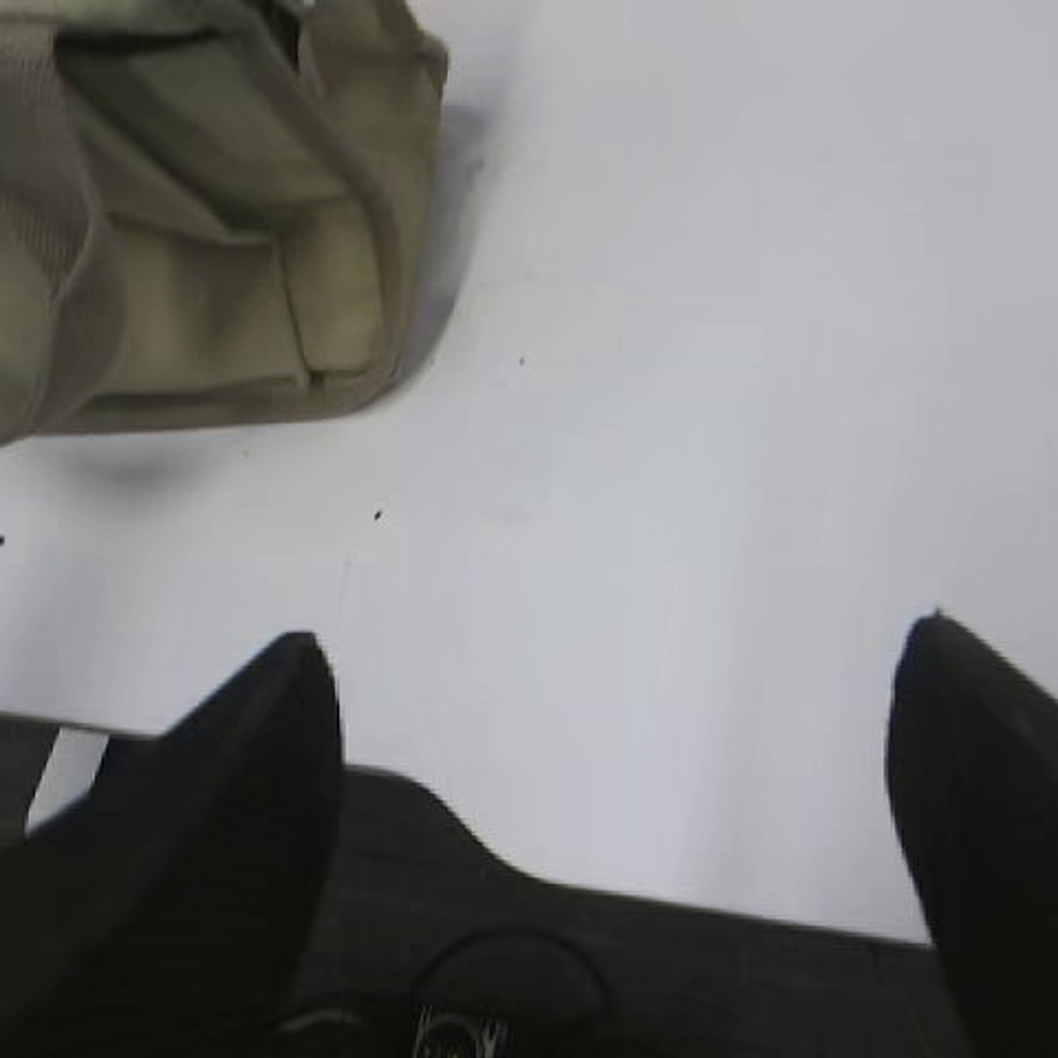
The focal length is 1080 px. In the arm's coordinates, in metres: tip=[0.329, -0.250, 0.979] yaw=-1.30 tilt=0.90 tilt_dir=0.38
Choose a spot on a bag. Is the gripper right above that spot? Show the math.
Bag: pixel (162, 199)
Where the gripper would land: (697, 907)
Gap right in the image ≈ -0.150 m
Gap up in the image ≈ 0.195 m
Image right, in the arm's axes = (cos(yaw), sin(yaw)) = (cos(-1.30), sin(-1.30)) = (0.267, -0.964)
Image up, in the arm's axes = (-sin(yaw), cos(yaw)) = (0.964, 0.267)
Move = gap right × image right + gap up × image up = -0.150 × (0.267, -0.964) + 0.195 × (0.964, 0.267) = (0.148, 0.197) m
New position = tip + move = (0.329, -0.250) + (0.148, 0.197) = (0.477, -0.053) m
Distance to move = √(0.148² + 0.197²) = 0.246 m
Lined up (within 0.02 m)? 0.246 ≥ 0.02, so no
